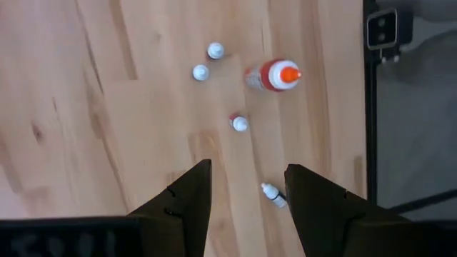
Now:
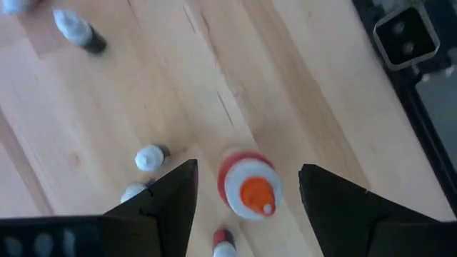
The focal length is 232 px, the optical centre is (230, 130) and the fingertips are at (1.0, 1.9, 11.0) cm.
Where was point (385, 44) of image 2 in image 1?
[370, 31]
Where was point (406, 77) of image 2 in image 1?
[374, 56]
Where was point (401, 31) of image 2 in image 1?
[382, 25]
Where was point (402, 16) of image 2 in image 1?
[386, 15]
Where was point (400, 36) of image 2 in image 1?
[380, 28]
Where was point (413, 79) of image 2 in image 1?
[377, 60]
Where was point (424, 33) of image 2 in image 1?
[393, 30]
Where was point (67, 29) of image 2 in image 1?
out of view
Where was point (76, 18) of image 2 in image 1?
out of view
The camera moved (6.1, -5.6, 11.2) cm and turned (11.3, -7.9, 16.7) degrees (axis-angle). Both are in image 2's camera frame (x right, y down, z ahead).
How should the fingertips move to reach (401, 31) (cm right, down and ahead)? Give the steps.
In image 1: (382, 25)
Lens distortion: small
Corrected for the turn = (382, 25) rotated by (-11.3, 7.9, -16.7) degrees = (384, 26)
Parallax in x = 384 - 401 = -17 px
Pixels from centre = 384 - 230 = 154 px
Depth = (focal length × move right - pixels from centre × move ahead) / parallax = (232 × 6.1 - 154 × 11.2) / (-17) = (1415.2 - 1724.8) / (-17) = -309.6 / (-17) = 18.2 cm
Right of the camera ≈ 13.6 cm
Down from the camera ≈ -7.9 cm
From the fingertips = (right, down, depth) - fingertips = (13.6, -7.9, 18.2) - (1.0, 1.9, 11.0) = (12.6, -9.8, 7.2) cm
Would the fingertips close on that exact spot? no
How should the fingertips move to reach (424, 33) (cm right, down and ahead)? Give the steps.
In image 1: (393, 30)
Lens distortion: small, but the parallax is too slight for a reliable depth
Depth by eye ≈ 17.1 cm
Right of the camera ≈ 14.5 cm
Down from the camera ≈ -7.2 cm
From the fingertips = (right, down, depth) - fingertips = (14.5, -7.2, 17.1) - (1.0, 1.9, 11.0) = (13.5, -9.1, 6.1) cm
Would the fingertips close on that exact spot? no
